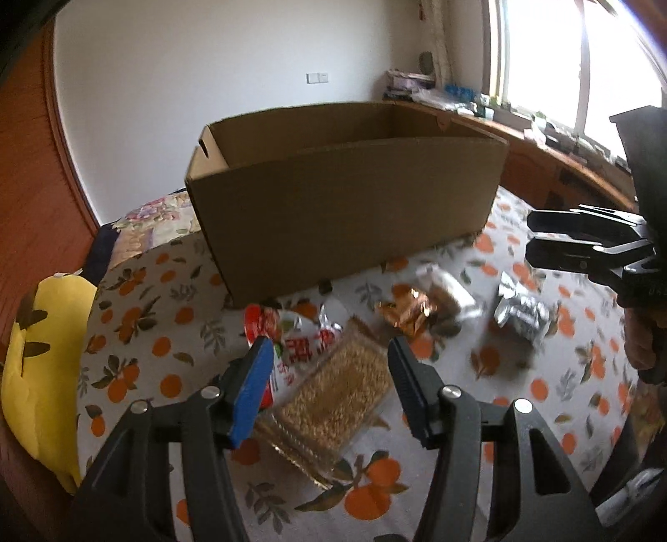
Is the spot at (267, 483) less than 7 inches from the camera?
Yep
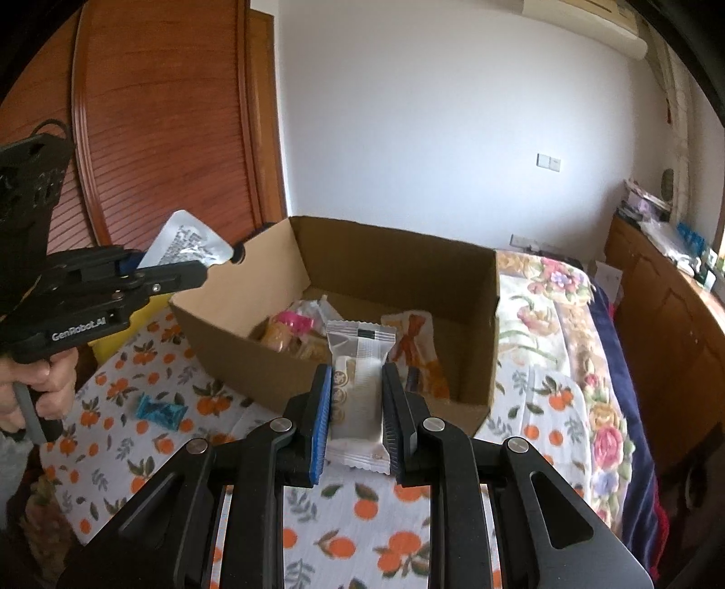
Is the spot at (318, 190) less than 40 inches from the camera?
Nope
